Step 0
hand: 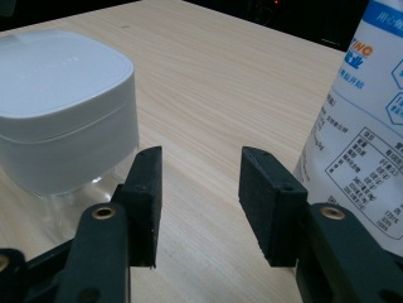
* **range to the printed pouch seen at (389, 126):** 11.3 cm
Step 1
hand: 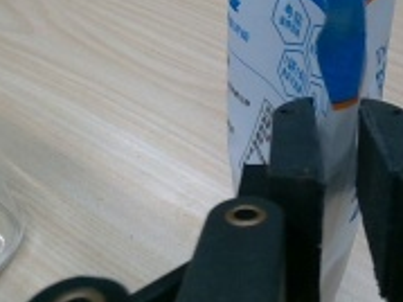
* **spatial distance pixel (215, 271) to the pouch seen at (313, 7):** 5.3 cm
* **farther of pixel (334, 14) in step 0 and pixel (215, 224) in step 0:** pixel (334, 14) in step 0
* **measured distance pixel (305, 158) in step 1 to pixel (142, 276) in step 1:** 16.2 cm
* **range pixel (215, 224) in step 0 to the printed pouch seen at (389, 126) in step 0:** 13.1 cm
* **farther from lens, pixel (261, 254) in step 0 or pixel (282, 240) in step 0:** pixel (261, 254) in step 0
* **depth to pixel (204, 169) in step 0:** 24.7 cm
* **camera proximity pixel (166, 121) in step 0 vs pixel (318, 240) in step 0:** pixel (318, 240) in step 0
